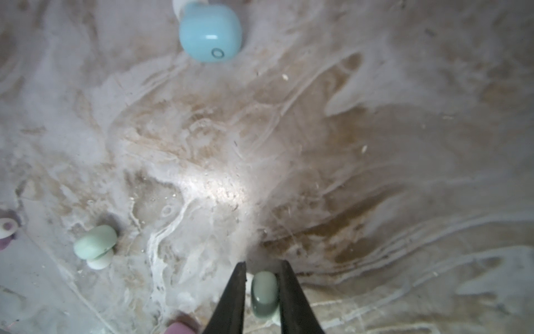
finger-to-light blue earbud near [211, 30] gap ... 9.9 cm
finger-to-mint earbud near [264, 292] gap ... 0.9 cm
